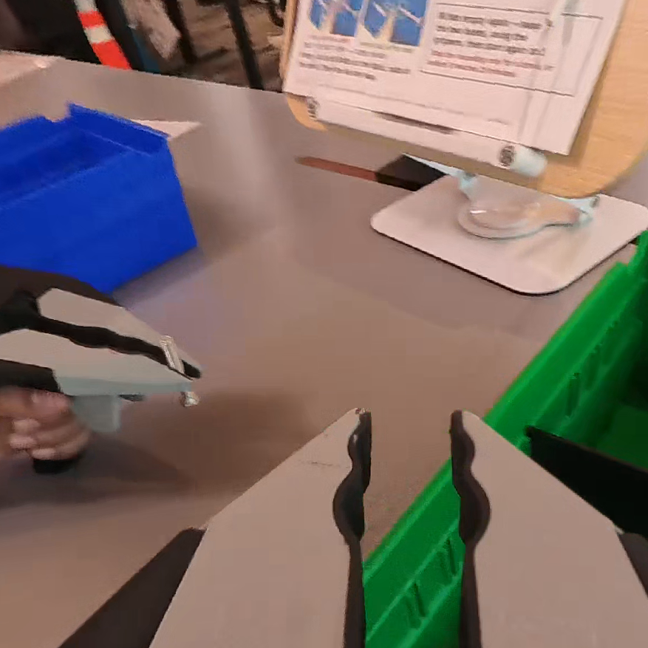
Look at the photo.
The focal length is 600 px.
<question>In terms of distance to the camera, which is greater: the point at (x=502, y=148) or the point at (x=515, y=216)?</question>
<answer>the point at (x=515, y=216)</answer>
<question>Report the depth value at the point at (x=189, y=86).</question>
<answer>117.1 centimeters</answer>
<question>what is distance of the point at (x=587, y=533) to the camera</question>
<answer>8.4 centimeters</answer>
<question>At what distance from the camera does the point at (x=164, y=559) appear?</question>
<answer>8.7 centimeters</answer>
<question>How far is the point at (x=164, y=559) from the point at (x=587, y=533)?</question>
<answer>6.5 centimeters</answer>
